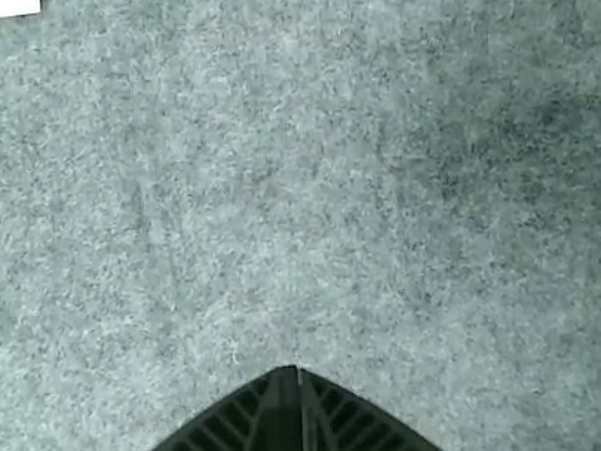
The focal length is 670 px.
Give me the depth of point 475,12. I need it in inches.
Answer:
8.2
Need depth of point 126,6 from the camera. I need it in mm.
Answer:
225
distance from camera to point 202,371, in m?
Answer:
0.224
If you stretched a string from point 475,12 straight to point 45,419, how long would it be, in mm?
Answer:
196
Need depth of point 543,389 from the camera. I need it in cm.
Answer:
20.5
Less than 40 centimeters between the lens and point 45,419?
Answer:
Yes
